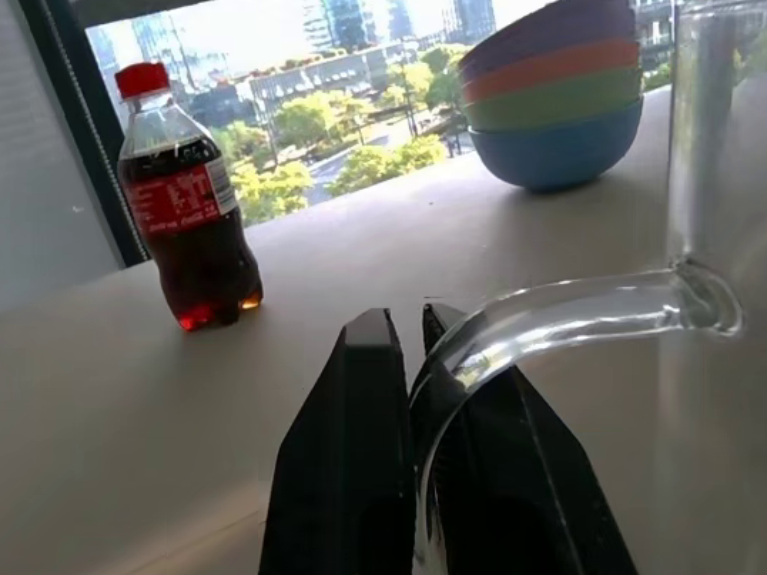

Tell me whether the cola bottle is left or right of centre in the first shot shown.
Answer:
left
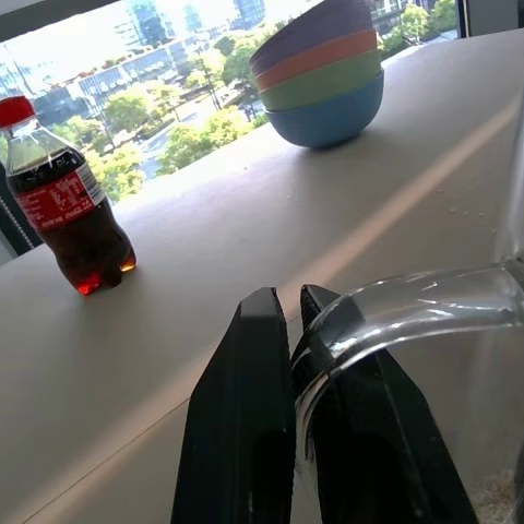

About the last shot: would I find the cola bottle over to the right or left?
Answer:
left
